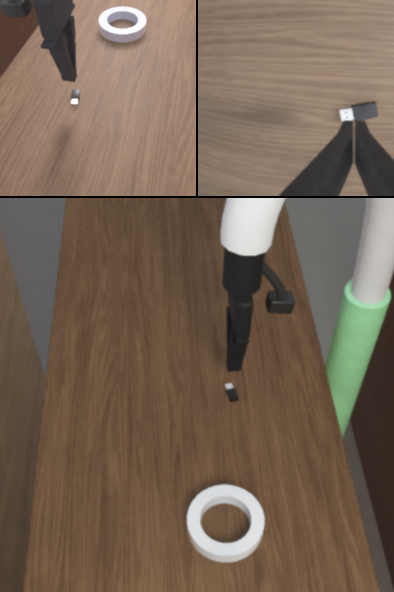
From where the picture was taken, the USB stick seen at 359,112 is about 0.18 metres away.
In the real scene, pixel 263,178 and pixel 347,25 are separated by 0.21 metres, point to point.
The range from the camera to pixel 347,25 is 0.17 metres.
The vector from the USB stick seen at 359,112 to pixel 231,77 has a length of 0.14 metres.
